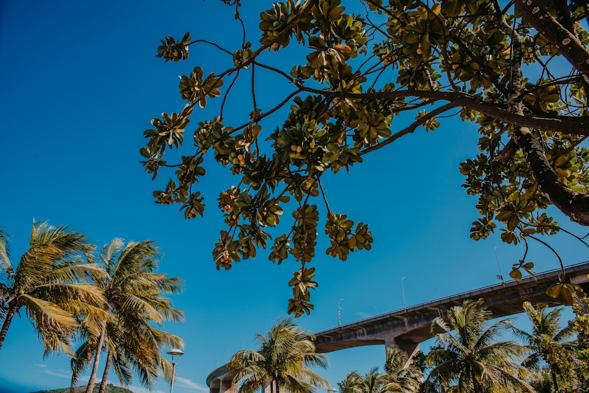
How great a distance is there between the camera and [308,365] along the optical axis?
15.1m

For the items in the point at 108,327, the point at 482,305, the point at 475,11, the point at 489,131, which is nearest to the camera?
the point at 475,11

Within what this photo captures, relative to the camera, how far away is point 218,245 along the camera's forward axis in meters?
1.85

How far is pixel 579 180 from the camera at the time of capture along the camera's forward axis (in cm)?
300

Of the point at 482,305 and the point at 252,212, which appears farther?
the point at 482,305

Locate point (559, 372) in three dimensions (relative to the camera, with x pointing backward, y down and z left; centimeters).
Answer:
(-704, 343, -515)

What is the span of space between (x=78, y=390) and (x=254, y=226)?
24.7 m

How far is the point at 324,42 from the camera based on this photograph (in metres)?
1.65

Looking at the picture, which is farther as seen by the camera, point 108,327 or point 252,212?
point 108,327

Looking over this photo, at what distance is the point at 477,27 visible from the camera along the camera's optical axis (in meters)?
2.73

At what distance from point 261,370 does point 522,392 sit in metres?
8.35

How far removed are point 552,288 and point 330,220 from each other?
3.87 feet

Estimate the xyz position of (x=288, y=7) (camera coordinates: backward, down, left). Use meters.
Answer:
(-1.72, -0.90, 0.03)

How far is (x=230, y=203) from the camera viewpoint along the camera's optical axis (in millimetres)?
2006

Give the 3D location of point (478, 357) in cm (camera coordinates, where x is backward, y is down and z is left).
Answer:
(-1169, 522, -595)

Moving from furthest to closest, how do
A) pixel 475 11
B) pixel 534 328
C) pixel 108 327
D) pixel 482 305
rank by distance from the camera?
pixel 482 305
pixel 534 328
pixel 108 327
pixel 475 11

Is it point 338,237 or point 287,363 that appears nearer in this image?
point 338,237

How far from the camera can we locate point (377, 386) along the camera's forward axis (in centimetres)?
1522

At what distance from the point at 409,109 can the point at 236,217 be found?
131cm

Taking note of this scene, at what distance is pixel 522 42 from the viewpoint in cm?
275

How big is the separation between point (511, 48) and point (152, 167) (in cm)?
215

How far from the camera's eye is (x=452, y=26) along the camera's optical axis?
8.29 ft

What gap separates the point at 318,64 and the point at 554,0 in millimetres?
1078
